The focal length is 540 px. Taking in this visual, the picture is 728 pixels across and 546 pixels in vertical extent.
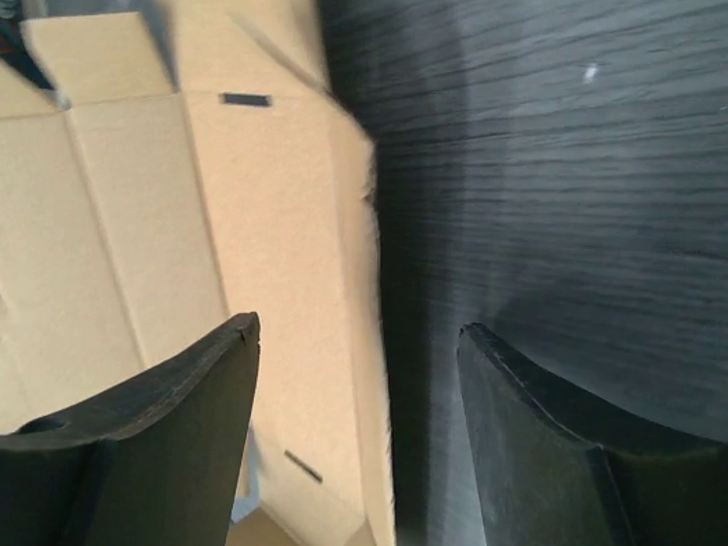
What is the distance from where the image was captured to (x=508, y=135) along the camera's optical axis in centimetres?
12.9

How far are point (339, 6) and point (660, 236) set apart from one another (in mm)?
117

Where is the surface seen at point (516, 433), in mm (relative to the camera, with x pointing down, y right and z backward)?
(27, 26, -92)

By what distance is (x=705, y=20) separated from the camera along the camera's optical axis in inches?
3.59

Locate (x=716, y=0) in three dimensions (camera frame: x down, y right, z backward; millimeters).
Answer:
(-46, 59, -89)

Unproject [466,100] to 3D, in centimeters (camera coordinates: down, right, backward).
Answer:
(-4.4, 2.6, -13.6)

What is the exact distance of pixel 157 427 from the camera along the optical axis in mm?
78

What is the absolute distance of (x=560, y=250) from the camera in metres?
0.13

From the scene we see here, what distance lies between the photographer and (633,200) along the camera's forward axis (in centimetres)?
10.9

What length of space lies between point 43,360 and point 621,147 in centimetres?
25.2

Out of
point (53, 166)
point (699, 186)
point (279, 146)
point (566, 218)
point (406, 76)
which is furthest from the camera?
point (53, 166)

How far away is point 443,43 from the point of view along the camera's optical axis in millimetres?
138

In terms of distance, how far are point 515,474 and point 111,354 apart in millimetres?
222

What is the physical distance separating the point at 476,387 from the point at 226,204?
15.1 centimetres

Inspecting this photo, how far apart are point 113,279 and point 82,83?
0.283ft

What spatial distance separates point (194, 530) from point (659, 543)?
0.07 m

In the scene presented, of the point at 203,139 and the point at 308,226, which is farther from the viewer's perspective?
the point at 203,139

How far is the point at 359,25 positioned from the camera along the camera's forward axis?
161mm

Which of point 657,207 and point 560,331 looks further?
point 560,331

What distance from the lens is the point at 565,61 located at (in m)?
0.11

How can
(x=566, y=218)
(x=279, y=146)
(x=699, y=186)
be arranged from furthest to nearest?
(x=279, y=146) > (x=566, y=218) > (x=699, y=186)

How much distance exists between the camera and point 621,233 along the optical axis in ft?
0.37

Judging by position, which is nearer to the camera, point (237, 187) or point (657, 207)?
point (657, 207)
